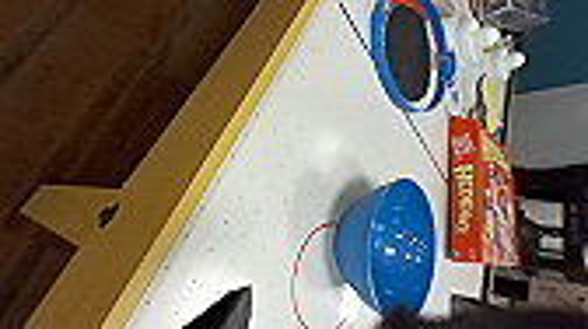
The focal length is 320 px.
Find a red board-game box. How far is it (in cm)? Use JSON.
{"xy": [481, 211], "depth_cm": 57.0}
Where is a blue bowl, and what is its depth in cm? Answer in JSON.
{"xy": [383, 236], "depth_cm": 41.9}
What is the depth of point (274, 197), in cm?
31.1
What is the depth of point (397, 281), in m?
0.396
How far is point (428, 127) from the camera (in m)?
0.576
